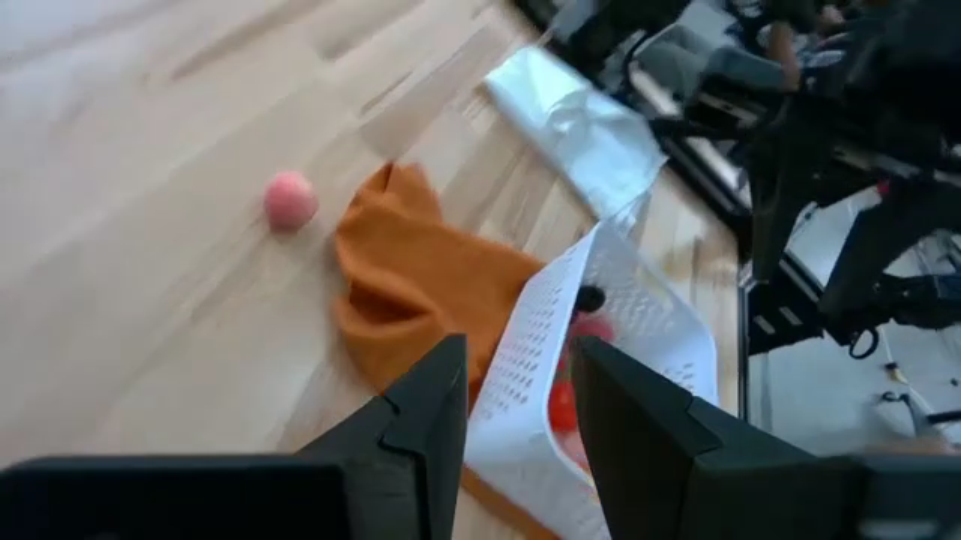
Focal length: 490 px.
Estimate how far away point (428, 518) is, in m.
0.066
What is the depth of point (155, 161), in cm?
28.0
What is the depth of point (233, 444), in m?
0.244
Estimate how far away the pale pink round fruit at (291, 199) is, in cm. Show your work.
Real size ≈ 3.6 cm
Edges: (291, 171), (291, 230)
Size in pixels = 230 - 171 = 59 px
Depth = focal length × real size / size in pixels = 490 × 3.6 / 59 = 29.9 cm
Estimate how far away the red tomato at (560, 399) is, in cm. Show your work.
Real size ≈ 3.4 cm
Edges: (558, 381), (564, 432)
Size in pixels = √((564 - 558)² + (432 - 381)²) = 51 px
Depth = focal length × real size / size in pixels = 490 × 3.4 / 51 = 32.7 cm
